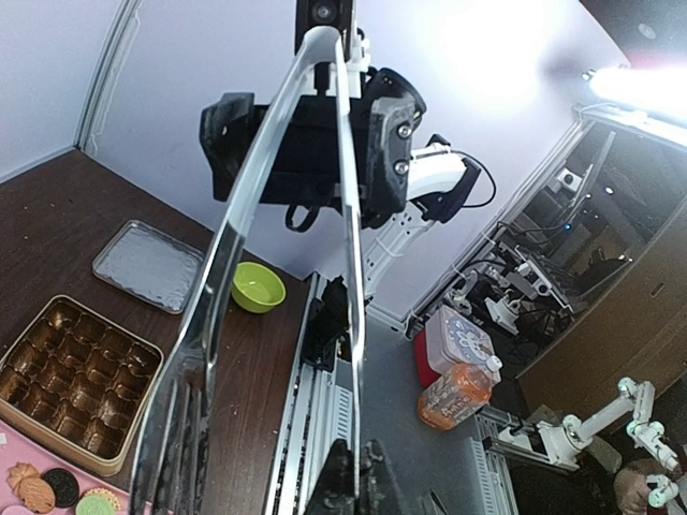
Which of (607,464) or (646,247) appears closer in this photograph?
(607,464)

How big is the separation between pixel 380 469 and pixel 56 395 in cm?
42.2

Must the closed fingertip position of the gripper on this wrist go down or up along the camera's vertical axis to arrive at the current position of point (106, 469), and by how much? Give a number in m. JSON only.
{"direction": "down", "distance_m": 0.170}

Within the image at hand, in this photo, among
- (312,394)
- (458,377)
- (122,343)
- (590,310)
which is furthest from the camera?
(590,310)

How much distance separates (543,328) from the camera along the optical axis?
138.28 inches

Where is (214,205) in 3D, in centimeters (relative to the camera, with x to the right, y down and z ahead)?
(-33.9, -15.3, 83.0)

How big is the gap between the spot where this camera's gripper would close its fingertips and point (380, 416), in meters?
0.610

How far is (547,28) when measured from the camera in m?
0.584

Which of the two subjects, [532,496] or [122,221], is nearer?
[122,221]

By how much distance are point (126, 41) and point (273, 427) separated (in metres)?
0.892

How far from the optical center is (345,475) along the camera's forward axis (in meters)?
0.075

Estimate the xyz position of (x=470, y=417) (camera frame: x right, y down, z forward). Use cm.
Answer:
(29.0, 36.9, 81.0)

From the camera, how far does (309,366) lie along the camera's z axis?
660 mm

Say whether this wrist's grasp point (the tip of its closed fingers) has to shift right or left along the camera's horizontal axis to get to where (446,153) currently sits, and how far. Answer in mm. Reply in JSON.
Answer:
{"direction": "right", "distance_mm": 128}

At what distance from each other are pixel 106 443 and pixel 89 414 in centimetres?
3.8

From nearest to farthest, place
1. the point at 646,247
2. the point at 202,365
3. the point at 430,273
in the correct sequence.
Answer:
the point at 202,365 → the point at 430,273 → the point at 646,247

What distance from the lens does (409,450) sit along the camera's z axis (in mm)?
624

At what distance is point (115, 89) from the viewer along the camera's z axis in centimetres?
68.3

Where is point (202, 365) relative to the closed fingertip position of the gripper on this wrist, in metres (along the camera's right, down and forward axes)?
(-0.045, -0.024, 0.004)

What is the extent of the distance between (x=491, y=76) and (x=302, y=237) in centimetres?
57.0

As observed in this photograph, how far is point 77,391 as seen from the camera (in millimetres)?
325

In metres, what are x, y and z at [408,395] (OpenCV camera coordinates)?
(0.121, 0.278, 0.752)

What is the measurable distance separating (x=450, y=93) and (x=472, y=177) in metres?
0.296

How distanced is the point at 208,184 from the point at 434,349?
661 mm

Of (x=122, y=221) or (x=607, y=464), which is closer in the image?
(x=122, y=221)

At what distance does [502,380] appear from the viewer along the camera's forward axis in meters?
2.790

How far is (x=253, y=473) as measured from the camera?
0.432m
